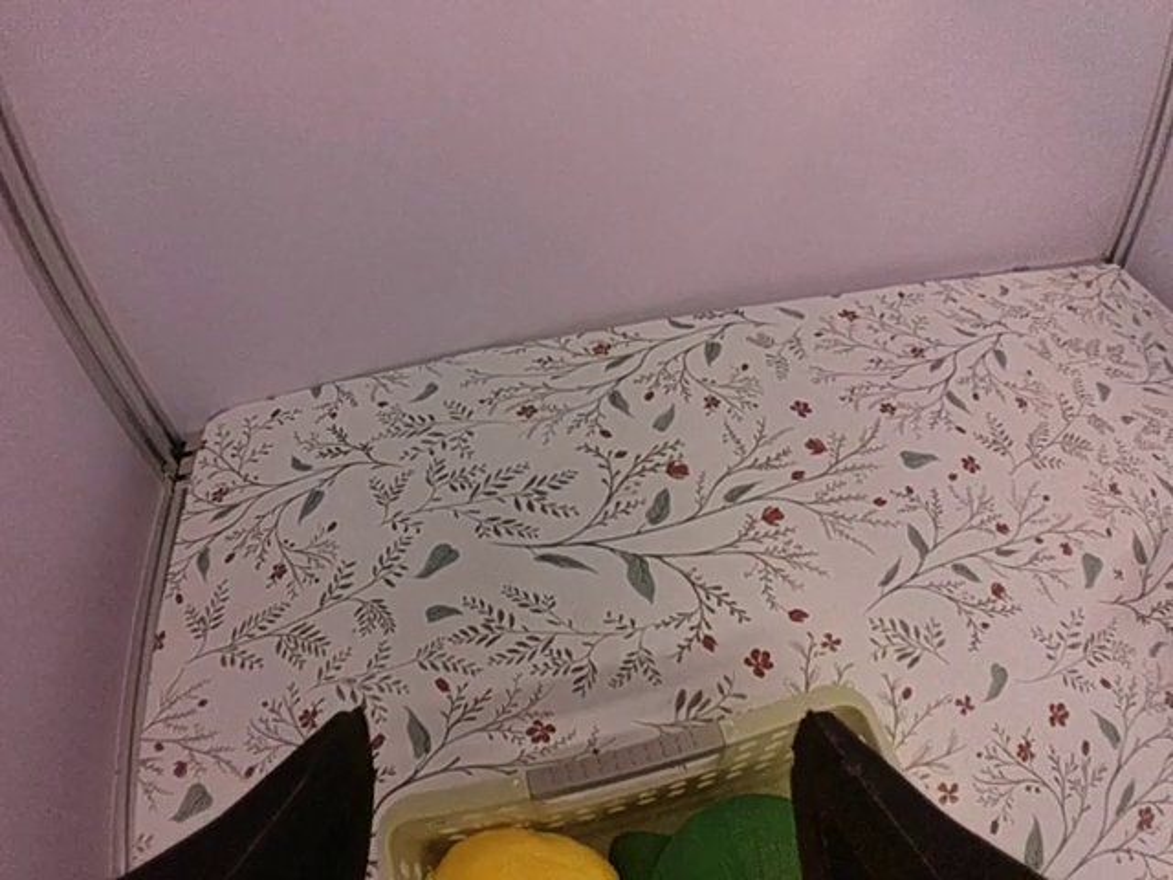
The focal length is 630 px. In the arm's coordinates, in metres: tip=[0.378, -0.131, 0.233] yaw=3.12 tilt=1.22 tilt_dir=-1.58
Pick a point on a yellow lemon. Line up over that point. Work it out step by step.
Yellow lemon: pixel (510, 853)
Where the gripper would land: (607, 854)
Gap right in the image ≈ -0.038 m
Gap up in the image ≈ -0.003 m
Image right, in the arm's axes = (cos(yaw), sin(yaw)) = (cos(3.12), sin(3.12)) = (-1.000, 0.022)
Image up, in the arm's axes = (-sin(yaw), cos(yaw)) = (-0.022, -1.000)
Move = gap right · image right + gap up · image up = -0.038 · (-1.000, 0.022) + (-0.003) · (-0.022, -1.000) = (0.038, 0.002) m
Goal = tip + move = (0.378, -0.131) + (0.038, 0.002) = (0.416, -0.129) m
Length of the move = √(0.038² + 0.002²) = 0.038 m
Lined up before moving (within 0.02 m)? 0.038 ≥ 0.02, so no
